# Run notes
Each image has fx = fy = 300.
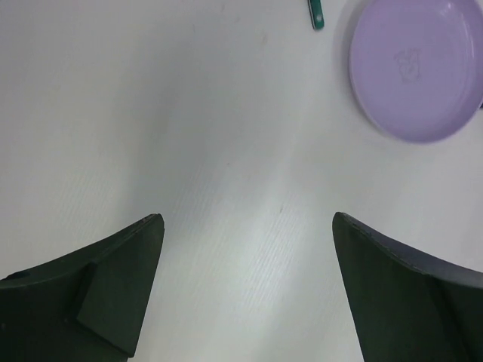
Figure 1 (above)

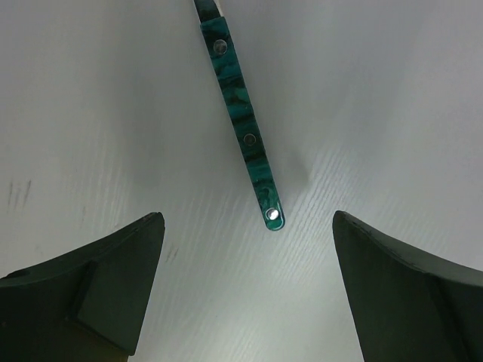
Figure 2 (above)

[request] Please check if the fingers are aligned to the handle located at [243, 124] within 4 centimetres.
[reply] Yes.
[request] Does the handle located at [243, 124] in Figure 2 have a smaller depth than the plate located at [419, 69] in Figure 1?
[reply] Yes.
